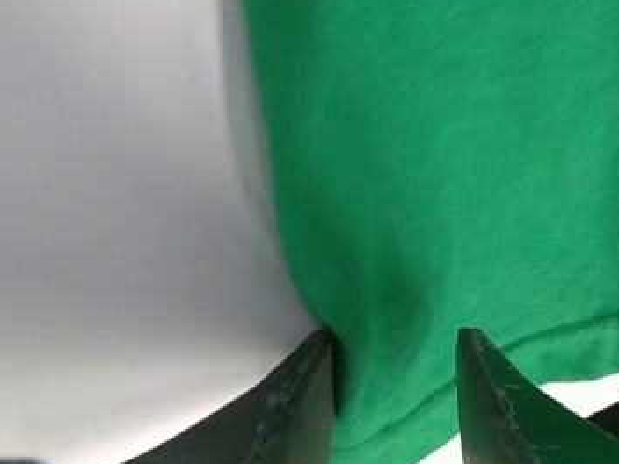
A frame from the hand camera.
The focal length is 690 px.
How far does the camera sit from the spot at (475, 130)?
Approx. 13.7cm
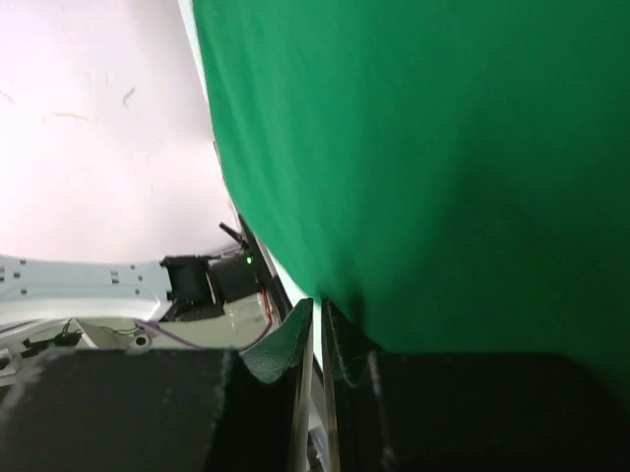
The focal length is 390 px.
How far does the camera sit from the spot at (461, 180)?
Approx. 8.1cm
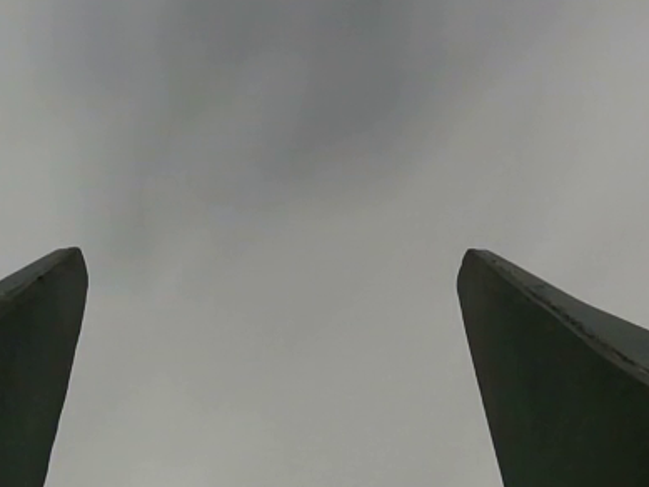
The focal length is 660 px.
How far does the camera sit from the spot at (513, 29)?
Approx. 21.5cm
